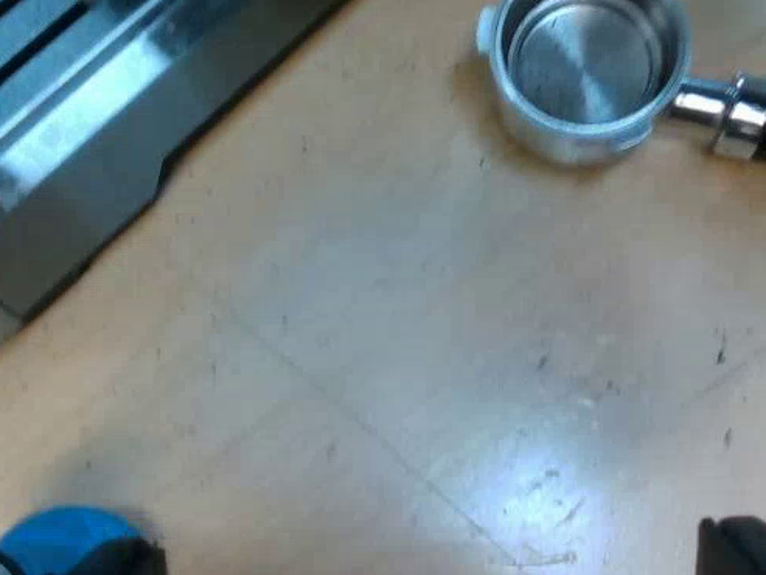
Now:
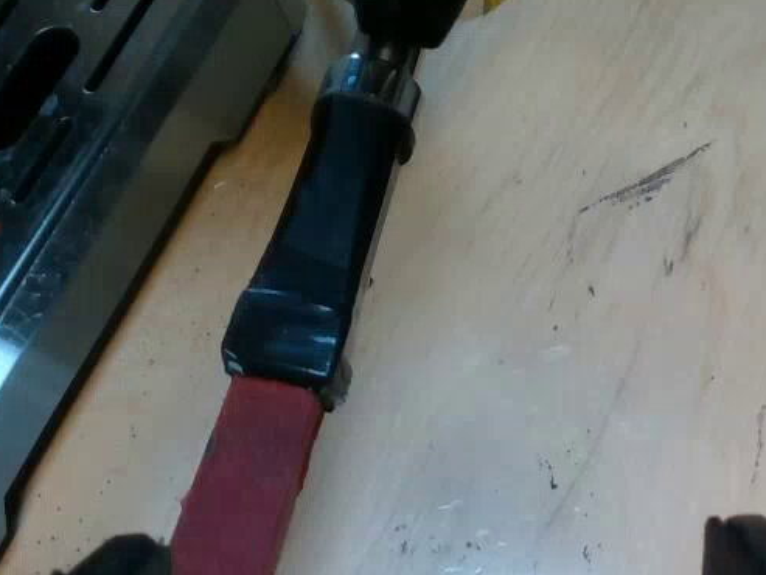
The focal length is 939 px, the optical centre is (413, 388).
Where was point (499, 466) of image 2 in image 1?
[670, 317]
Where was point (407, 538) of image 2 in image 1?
[549, 355]
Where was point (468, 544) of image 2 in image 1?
[609, 384]
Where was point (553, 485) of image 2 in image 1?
[721, 358]
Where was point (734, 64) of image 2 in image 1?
out of view
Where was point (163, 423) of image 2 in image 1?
[341, 144]
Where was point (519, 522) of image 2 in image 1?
[670, 381]
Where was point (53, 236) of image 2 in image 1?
out of view
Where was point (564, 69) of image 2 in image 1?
out of view
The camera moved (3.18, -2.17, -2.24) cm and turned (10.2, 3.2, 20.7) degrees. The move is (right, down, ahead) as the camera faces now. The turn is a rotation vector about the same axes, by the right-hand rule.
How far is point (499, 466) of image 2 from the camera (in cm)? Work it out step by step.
In image 1: (670, 317)
Lens distortion: small
Without the rotation = (670, 317) rotated by (-10.2, -3.2, -20.7) degrees = (603, 405)
Disparity in x = 603 - 499 = 104 px
Pixels from centre = 603 - 413 = 190 px
Depth = (focal length * move right - pixels from centre * move ahead) / disparity = (939 * 3.18 - 190 * (-2.24)) / 104 = (2986.02 - (-425.6)) / 104 = 3411.62 / 104 = 32.8 cm
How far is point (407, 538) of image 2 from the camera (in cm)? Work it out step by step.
In image 1: (549, 355)
Lens distortion: small
Without the rotation = (549, 355) rotated by (-10.2, -3.2, -20.7) degrees = (507, 482)
Disparity in x = 507 - 407 = 100 px
Pixels from centre = 507 - 413 = 94 px
Depth = (focal length * move right - pixels from centre * move ahead) / disparity = (939 * 3.18 - 94 * (-2.24)) / 100 = (2986.02 - (-210.56)) / 100 = 3196.58 / 100 = 32.0 cm
